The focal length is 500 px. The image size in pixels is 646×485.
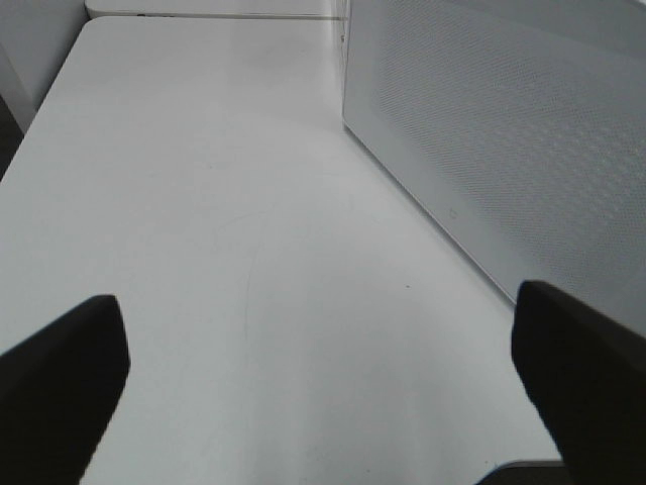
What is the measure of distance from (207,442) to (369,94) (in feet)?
1.074

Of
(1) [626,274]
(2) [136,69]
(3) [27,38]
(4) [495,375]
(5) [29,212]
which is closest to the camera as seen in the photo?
(1) [626,274]

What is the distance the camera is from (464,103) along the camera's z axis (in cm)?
36.6

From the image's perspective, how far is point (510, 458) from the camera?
0.332 meters

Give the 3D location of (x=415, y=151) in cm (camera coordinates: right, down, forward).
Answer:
(8.4, -6.2, 44.3)

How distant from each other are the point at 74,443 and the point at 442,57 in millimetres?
345

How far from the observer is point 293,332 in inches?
15.12

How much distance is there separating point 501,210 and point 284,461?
0.232 metres

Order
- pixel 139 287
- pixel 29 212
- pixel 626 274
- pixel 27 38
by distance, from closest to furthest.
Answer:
pixel 626 274 → pixel 139 287 → pixel 29 212 → pixel 27 38

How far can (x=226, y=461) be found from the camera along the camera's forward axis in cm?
32.4

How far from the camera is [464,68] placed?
35.4 centimetres

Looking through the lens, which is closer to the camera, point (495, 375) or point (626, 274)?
point (626, 274)

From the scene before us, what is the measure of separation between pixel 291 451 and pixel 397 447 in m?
0.070

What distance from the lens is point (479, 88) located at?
348 millimetres

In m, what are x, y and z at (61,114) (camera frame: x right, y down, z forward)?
(-0.283, -0.115, 0.547)

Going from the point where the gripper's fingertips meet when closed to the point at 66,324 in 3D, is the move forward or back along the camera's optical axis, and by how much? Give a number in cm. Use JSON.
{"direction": "back", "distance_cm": 2.1}

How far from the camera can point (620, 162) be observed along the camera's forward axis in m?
0.274

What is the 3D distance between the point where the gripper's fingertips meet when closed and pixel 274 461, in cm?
24.1

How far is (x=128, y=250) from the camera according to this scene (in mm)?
431

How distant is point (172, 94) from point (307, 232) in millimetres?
257

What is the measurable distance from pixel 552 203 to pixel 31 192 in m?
0.447

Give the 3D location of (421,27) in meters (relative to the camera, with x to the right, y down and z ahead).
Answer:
(0.076, -0.146, 0.379)

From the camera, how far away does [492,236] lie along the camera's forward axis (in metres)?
0.397

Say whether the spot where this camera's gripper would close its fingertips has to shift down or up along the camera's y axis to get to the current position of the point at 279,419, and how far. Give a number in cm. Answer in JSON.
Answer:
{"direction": "down", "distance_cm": 10.4}

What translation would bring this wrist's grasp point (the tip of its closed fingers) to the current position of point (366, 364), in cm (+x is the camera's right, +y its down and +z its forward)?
(3.4, 7.5, 24.9)

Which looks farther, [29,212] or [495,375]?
[29,212]

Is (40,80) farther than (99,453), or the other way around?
(40,80)
